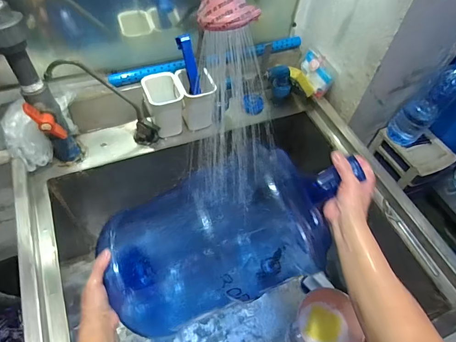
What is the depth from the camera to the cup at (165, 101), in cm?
72.5
